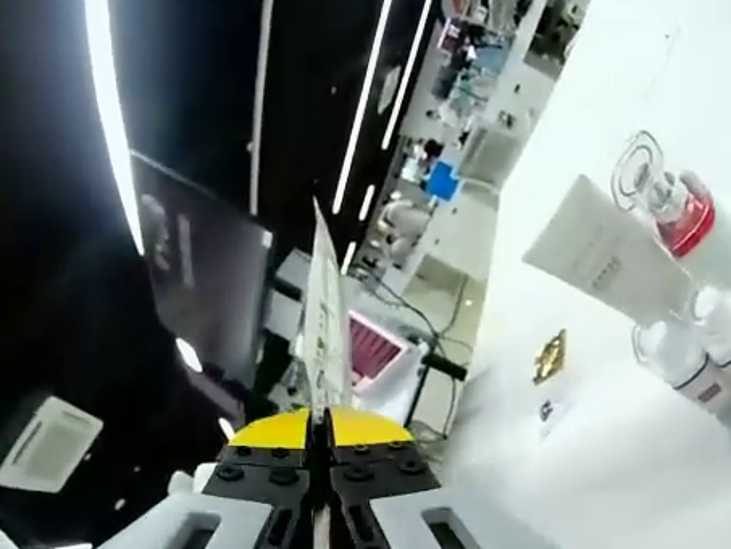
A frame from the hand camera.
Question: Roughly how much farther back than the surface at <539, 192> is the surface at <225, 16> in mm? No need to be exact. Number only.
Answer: 1107

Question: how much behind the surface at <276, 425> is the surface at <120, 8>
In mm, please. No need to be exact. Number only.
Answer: 1012

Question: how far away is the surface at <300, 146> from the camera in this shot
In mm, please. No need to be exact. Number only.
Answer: 3989

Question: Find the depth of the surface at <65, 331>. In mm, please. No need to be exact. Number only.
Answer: 1782

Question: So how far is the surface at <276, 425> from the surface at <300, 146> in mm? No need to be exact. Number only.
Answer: 4292

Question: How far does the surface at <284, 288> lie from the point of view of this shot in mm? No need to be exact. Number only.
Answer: 799

